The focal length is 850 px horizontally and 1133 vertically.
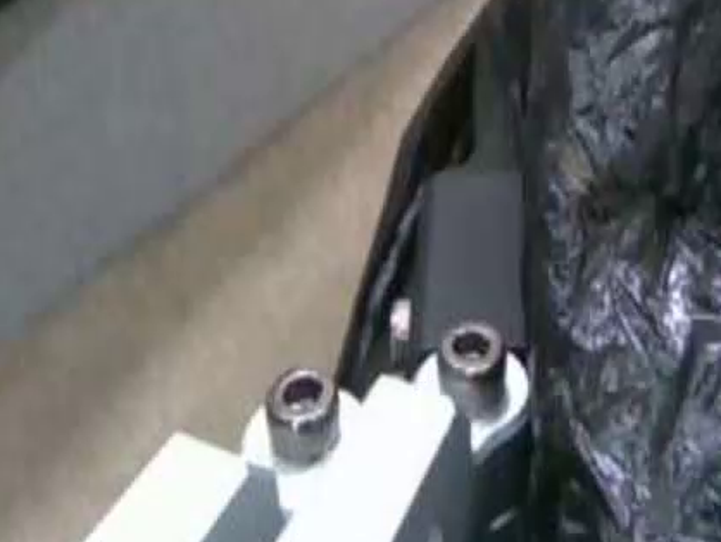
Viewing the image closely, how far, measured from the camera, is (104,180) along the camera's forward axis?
0.519 m

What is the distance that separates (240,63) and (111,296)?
13.4 cm

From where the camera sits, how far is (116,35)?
18.56 inches

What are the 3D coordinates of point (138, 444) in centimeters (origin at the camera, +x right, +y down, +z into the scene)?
(-12.2, 7.1, 50.6)

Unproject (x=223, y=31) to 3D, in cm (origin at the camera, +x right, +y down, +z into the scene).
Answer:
(-8.3, -11.0, 52.1)

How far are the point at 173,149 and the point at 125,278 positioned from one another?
69 mm

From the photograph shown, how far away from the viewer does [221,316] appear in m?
0.541

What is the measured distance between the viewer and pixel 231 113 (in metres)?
0.562

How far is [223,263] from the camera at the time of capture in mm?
560

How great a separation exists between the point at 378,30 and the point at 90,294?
241 mm

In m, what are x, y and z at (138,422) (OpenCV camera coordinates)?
(-0.124, 0.062, 0.511)

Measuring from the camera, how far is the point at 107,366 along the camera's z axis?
52.9 centimetres

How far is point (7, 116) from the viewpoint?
457 millimetres

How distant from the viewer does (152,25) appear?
1.584 ft

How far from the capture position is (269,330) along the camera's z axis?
53.2 cm
